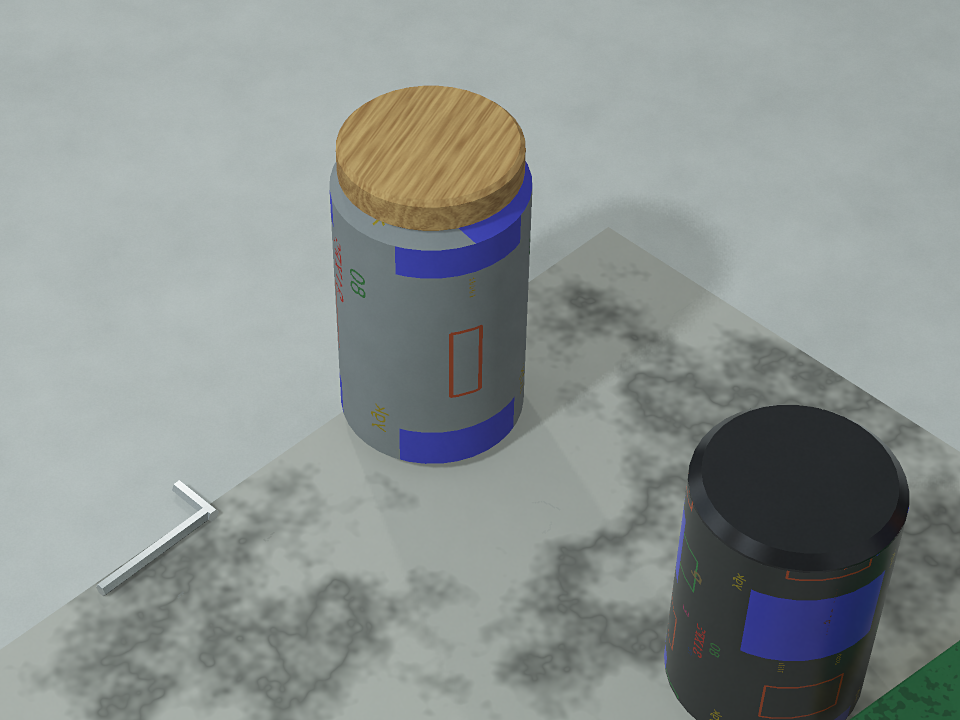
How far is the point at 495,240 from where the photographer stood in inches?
28.42

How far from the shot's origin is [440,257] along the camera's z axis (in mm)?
716

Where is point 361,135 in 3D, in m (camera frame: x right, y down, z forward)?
(-0.044, -0.083, 0.728)

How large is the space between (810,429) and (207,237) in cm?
34.1

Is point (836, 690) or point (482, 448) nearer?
point (836, 690)

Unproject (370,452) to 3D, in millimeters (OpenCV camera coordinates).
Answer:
(-45, 38, 809)

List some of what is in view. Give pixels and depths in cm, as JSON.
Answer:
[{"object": "jar", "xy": [431, 272], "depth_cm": 72.2}, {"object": "can", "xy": [782, 565], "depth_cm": 63.4}]

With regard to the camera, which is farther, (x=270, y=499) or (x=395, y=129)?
(x=270, y=499)

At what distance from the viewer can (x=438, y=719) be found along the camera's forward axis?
2.355ft

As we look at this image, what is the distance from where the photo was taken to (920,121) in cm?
96.8

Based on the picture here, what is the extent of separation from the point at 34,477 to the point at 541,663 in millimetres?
223

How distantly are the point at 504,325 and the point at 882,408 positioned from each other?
0.179 metres

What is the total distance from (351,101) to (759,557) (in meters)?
0.418

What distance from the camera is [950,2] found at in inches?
40.91

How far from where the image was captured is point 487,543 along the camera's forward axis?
0.776 metres

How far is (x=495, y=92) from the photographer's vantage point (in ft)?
3.215

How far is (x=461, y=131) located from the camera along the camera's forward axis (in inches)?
28.76

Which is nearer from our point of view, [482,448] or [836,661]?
[836,661]
